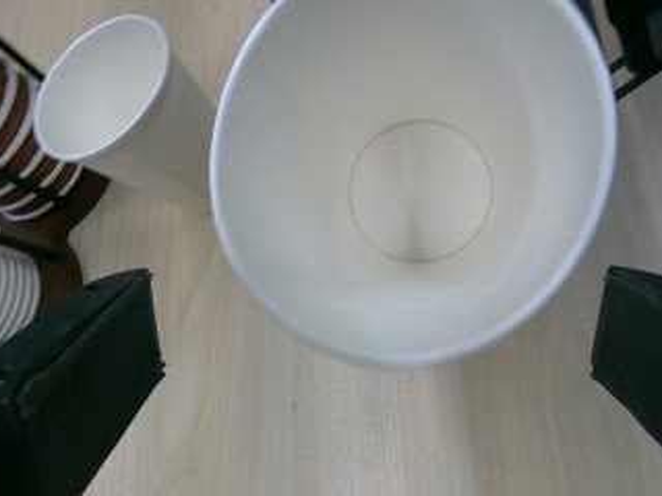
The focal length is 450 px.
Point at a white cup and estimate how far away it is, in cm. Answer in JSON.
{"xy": [133, 77], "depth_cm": 22.1}
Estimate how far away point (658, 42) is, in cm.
12.3
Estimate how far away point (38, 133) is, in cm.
20.2
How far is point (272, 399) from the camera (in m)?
0.22
